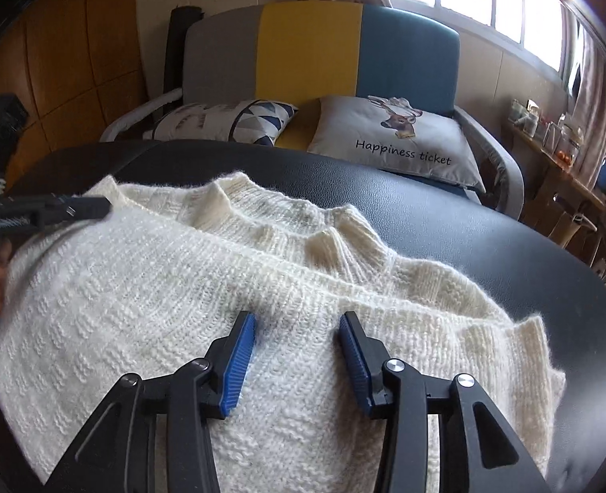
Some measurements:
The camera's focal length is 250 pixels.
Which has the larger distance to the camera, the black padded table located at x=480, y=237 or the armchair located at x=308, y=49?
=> the armchair
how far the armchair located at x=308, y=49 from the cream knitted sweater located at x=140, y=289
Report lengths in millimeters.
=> 942 mm
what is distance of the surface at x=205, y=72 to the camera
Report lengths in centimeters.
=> 80.0 cm
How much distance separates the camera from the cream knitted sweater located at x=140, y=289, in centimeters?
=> 11.3 cm
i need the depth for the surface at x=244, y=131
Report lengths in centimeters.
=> 64.2 cm
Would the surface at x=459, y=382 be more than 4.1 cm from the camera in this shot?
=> yep
